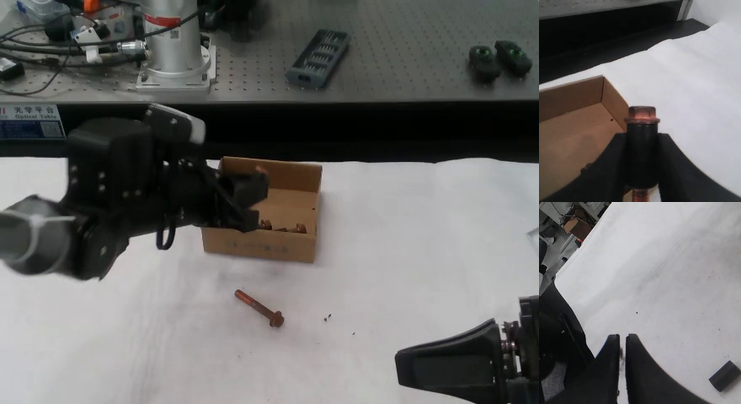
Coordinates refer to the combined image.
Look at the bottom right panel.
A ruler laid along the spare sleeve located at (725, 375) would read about 0.03 m.
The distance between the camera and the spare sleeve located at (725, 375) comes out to 0.23 m.
